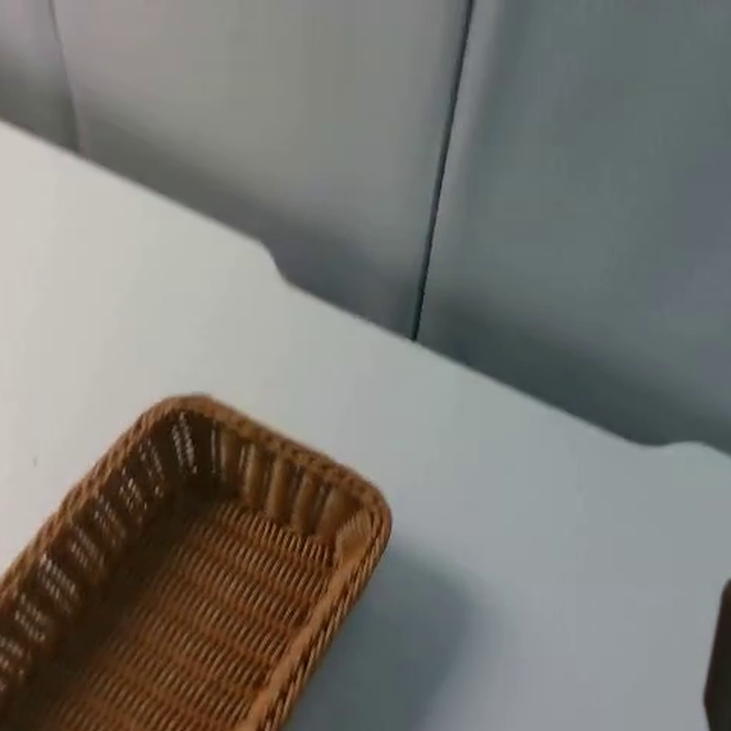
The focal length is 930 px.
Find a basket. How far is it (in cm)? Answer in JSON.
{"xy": [180, 597], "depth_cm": 63.8}
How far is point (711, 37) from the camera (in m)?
0.536
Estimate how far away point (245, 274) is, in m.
0.819
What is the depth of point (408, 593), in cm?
66.9
